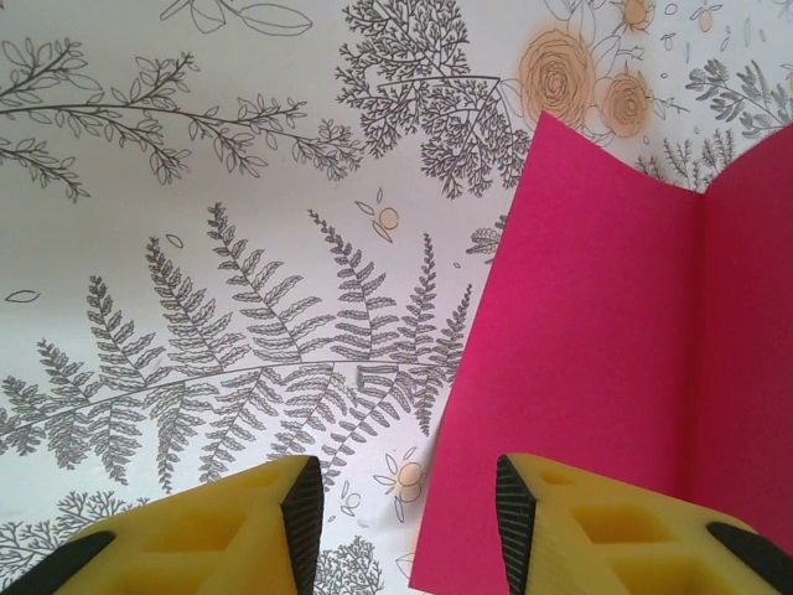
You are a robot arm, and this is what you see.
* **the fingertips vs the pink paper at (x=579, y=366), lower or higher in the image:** lower
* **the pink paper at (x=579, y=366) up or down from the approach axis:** down
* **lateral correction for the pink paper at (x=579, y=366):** right
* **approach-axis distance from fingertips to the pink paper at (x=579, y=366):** 107 mm
